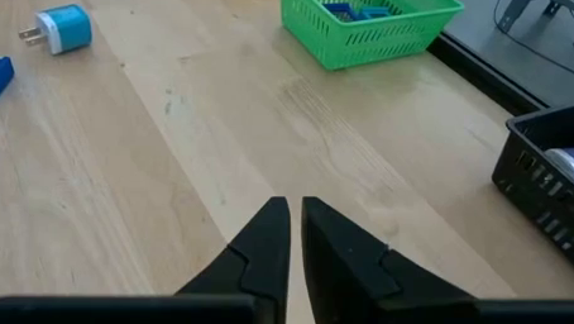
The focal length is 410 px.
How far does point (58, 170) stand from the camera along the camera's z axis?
24.7 cm

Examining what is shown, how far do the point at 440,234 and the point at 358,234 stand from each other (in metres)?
0.21

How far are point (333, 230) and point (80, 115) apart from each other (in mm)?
254

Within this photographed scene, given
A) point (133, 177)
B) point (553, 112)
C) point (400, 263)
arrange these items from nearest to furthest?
point (400, 263) < point (133, 177) < point (553, 112)

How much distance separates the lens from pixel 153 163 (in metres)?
0.27

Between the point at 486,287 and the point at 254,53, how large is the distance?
0.26 meters

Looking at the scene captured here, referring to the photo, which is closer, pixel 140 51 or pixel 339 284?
pixel 339 284

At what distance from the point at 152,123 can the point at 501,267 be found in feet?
0.82

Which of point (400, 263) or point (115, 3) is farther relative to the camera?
point (115, 3)

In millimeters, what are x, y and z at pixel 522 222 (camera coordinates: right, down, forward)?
(163, 42, 301)

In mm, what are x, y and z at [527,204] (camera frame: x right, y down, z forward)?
(165, 29, 297)

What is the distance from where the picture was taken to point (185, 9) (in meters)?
0.40

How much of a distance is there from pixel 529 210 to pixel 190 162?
235 mm

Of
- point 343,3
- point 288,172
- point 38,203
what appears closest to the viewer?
point 38,203

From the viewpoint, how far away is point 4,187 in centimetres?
23.0

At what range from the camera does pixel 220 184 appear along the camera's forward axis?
267 mm

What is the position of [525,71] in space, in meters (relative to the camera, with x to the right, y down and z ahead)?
(1.198, -0.459, 2.149)

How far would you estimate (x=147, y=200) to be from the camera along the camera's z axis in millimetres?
246

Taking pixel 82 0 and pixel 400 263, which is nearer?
pixel 400 263

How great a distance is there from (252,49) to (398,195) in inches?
7.37

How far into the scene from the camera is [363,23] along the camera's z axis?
1.101ft

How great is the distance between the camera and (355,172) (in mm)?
300

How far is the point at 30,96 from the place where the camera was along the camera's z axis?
0.28m
